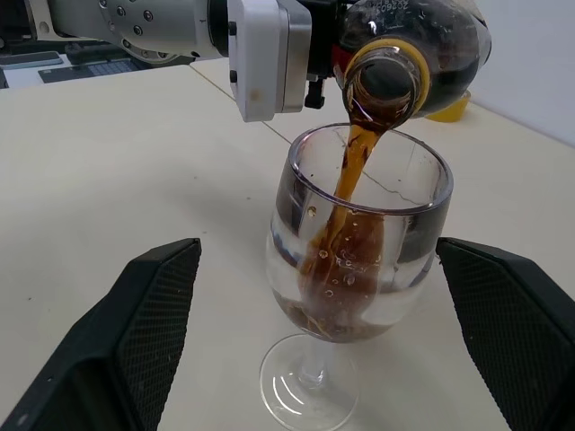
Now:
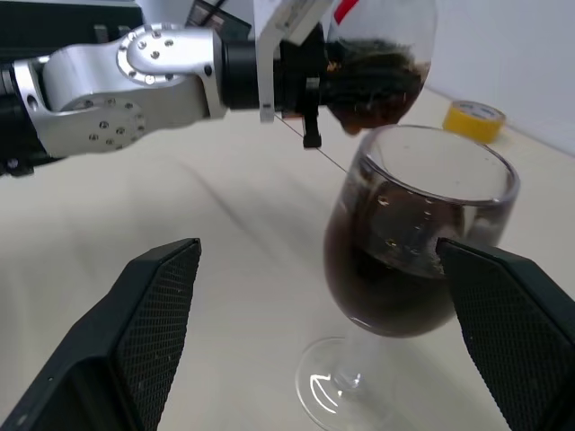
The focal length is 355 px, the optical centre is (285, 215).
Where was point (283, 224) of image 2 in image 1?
[246, 219]
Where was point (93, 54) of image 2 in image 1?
moved
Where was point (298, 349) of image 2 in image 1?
[262, 349]
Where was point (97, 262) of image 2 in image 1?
[49, 272]
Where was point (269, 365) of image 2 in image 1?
[231, 367]
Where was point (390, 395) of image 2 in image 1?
[354, 388]
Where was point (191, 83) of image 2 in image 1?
moved
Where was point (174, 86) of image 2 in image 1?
moved
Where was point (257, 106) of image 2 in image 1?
moved
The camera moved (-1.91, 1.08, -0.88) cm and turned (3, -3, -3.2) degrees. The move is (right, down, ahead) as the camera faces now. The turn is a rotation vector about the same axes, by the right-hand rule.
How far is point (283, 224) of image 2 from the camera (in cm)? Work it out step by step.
Match in image 1: (246, 219)
Lens distortion: small
With the camera's turn undone = (246, 219) rotated by (-3, 3, 3.2) degrees = (264, 236)
Parallax in x = 264 - 283 = -19 px
Pixels from centre = 264 - 285 = -21 px
Depth = (focal length · move right - pixels from centre · move ahead) / parallax = (355 · (-1.91) - (-21) · (-0.88)) / (-19) = (-678.05 - 18.48) / (-19) = -696.53 / (-19) = 36.7 cm
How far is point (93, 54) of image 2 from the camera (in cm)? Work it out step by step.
Match in image 1: it moved, so can't triangulate
Depth ≈ 22.1 cm
